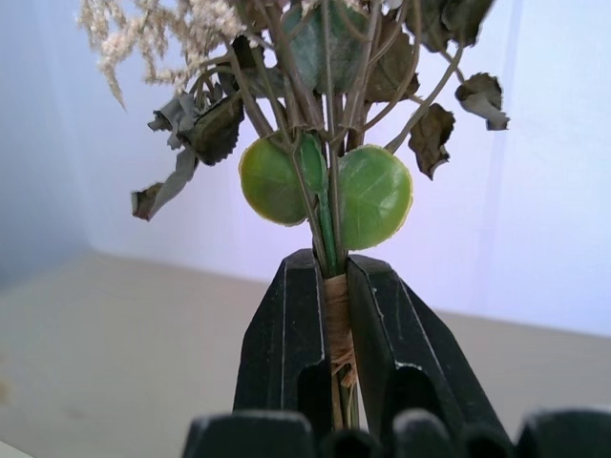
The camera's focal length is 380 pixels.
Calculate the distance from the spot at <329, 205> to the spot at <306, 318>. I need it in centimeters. around 3.9 centimeters
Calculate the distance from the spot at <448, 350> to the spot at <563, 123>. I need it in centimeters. around 50.0 centimeters
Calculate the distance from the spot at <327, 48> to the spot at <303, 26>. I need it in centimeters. around 0.8 centimeters
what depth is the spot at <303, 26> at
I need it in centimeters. around 9.2 centimeters
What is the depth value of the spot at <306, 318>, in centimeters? around 6.7 centimeters
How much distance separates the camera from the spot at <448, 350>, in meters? around 0.064 meters
